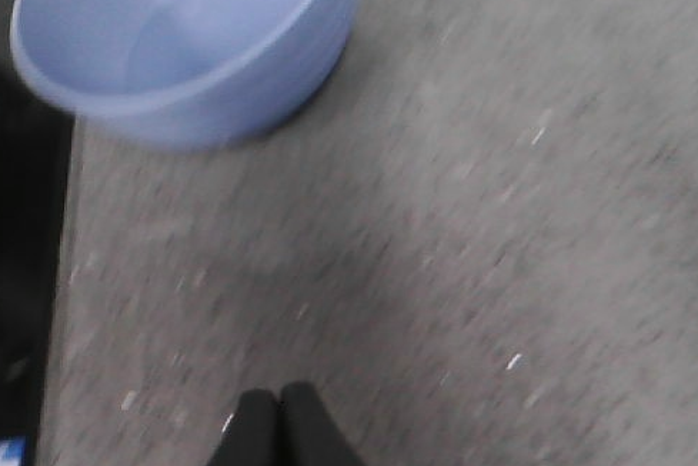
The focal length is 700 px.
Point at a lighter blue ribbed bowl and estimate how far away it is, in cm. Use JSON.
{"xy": [183, 35], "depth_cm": 34.7}
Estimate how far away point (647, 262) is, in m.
0.23
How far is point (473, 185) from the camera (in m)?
0.27
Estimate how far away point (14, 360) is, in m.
0.30
